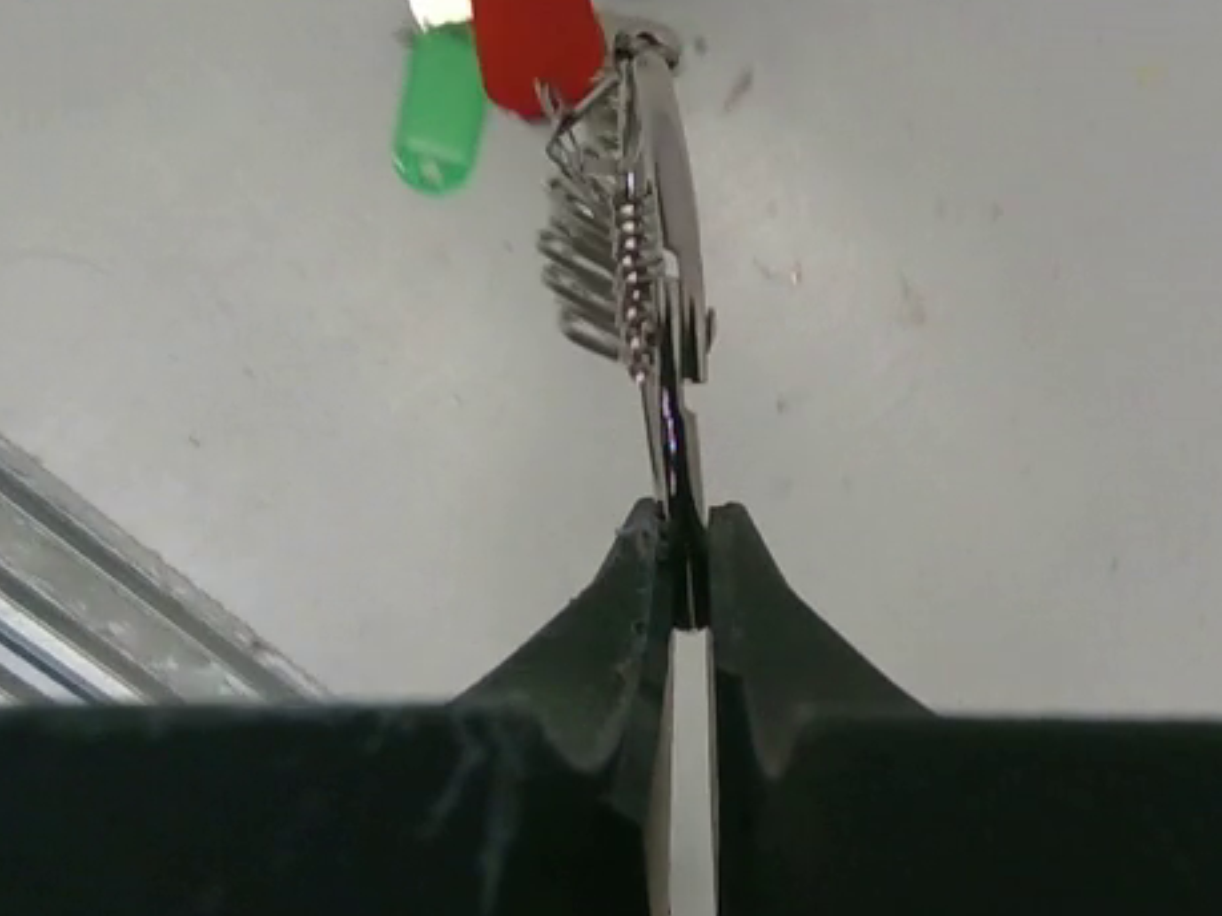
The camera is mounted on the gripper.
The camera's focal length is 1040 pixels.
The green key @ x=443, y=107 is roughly 0.9 inches across.
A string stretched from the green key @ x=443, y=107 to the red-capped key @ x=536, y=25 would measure 4.3 inches.
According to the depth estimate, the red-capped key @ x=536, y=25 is 7.1 inches from the camera.
